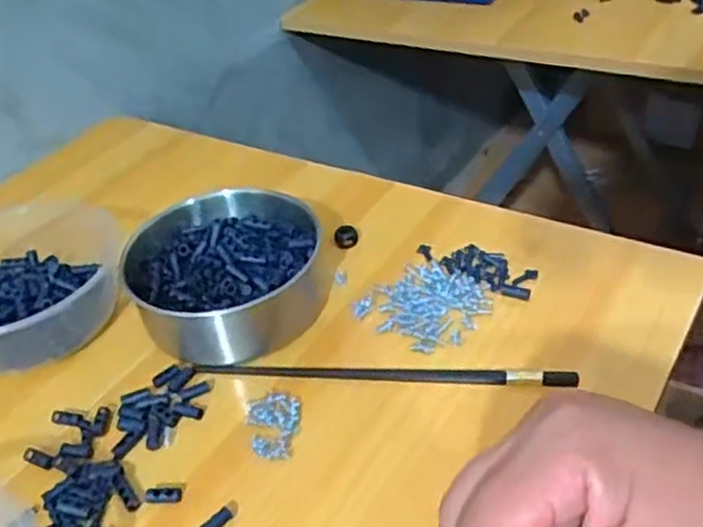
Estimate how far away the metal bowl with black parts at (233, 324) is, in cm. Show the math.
Opposite edges: (121, 276), (332, 276)
Real size across the line of sight ≈ 14.2 cm
Size in pixels = 332 - 121 = 211 px
Focal length ≈ 740 px
Distance from the camera = focal length · real size / size in pixels = 740 · 14.2 / 211 = 49.8 cm
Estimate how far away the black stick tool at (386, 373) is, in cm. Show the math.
Opposite edges: (194, 371), (580, 376)
Real size across the line of sight ≈ 23.3 cm
Size in pixels = √((580 - 194)² + (376 - 371)²) = 386 px
Distance from the camera = focal length · real size / size in pixels = 740 · 23.3 / 386 = 44.7 cm
